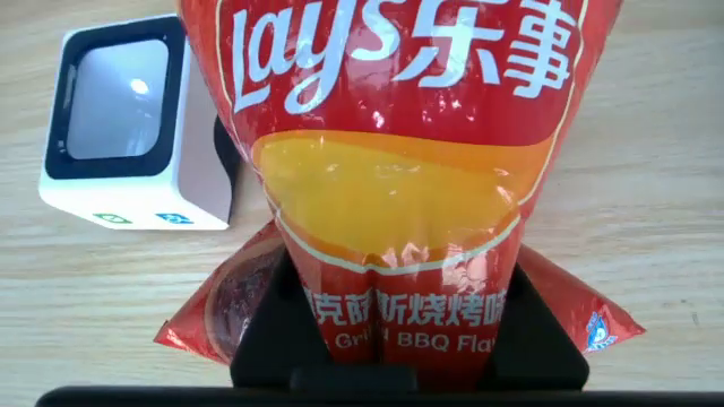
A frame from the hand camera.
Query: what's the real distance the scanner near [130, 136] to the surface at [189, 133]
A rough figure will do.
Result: approx 0.03 meters
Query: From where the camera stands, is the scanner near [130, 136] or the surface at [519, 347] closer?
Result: The surface at [519, 347] is closer to the camera.
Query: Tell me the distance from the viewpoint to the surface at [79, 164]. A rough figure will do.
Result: 0.19 meters, roughly.
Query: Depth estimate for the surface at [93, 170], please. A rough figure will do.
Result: It's 0.19 meters away.
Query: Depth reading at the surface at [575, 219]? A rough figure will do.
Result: It's roughly 0.18 meters from the lens.
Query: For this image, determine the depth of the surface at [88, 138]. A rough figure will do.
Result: About 0.19 meters from the camera.
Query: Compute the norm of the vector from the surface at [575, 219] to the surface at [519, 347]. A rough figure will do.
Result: I get 0.14 meters.
